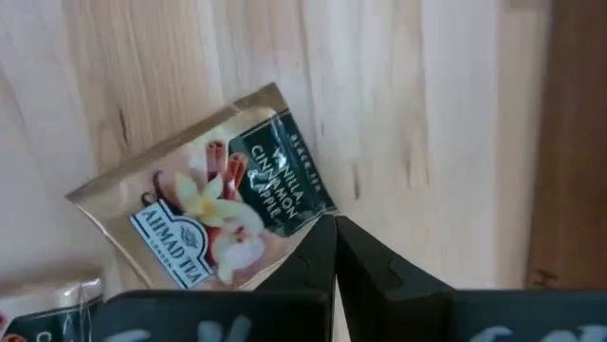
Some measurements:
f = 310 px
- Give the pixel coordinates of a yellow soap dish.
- The camera can't see the yellow soap dish from here.
- depth of the spot at pixel (357, 153)
Give it in inches. A rough figure will do.
- 5 inches.
- What is the depth value of the spot at pixel (93, 61)? Give it in inches. A rough figure will do.
- 4 inches.
- Point to a tea sachet, then give the depth in inches.
- (210, 214), 4 inches
